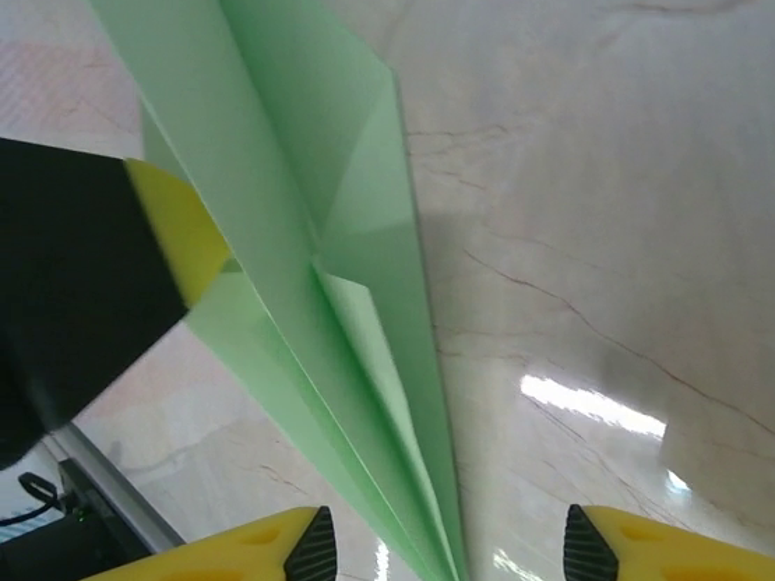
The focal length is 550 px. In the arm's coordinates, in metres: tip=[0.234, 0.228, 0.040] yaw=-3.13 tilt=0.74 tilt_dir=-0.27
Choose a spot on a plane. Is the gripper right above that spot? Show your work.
Plane: at (349, 340)
Where the gripper would land: (555, 457)
Offset right in the image ≈ -0.060 m
Offset up in the image ≈ 0.016 m
Image right, in the arm's axes = (cos(yaw), sin(yaw)) = (cos(-3.13), sin(-3.13)) = (-1.000, -0.012)
Image up, in the arm's axes = (-sin(yaw), cos(yaw)) = (0.012, -1.000)
Move = offset right × image right + offset up × image up = -0.060 × (-1.000, -0.012) + 0.016 × (0.012, -1.000) = (0.060, -0.015) m
New position = tip + move = (0.234, 0.228) + (0.060, -0.015) = (0.294, 0.213) m
Distance to move = √(0.060² + (-0.015)²) = 0.062 m
Lined up (within 0.02 m)? 0.062 ≥ 0.02, so no
